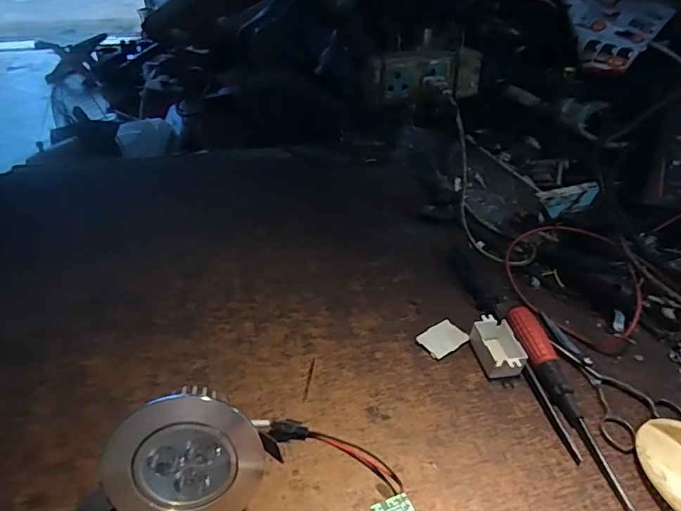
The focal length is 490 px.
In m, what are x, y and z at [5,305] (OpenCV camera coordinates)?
(-0.264, 0.039, 0.388)

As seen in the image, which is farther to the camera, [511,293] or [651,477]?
[511,293]

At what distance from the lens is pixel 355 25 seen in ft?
1.82

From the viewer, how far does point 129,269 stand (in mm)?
437

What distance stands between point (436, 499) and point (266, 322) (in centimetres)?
18.5

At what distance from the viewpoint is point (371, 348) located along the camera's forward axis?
1.292ft

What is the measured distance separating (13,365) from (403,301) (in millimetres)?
304

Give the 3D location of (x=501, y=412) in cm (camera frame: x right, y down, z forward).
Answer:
(11.8, 11.4, 35.8)

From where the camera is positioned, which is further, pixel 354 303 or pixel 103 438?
pixel 354 303

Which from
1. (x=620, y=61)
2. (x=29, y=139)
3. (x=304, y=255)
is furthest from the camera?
(x=29, y=139)

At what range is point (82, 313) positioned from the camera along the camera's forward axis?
0.39 m

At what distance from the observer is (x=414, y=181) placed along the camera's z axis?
1.965 ft

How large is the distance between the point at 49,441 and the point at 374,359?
8.89 inches

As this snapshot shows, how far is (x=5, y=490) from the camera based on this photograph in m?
0.28

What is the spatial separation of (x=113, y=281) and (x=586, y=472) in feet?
1.28

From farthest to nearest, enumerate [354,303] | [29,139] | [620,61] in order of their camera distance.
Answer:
[29,139], [620,61], [354,303]

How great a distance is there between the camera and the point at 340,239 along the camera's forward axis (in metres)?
0.51

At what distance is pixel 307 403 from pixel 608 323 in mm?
284

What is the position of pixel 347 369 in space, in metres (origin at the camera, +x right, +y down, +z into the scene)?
(0.005, 0.087, 0.375)

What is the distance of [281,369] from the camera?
370 millimetres

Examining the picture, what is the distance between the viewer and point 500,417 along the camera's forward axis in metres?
0.35

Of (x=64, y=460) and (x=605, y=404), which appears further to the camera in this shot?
(x=605, y=404)

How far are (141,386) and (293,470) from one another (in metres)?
0.12
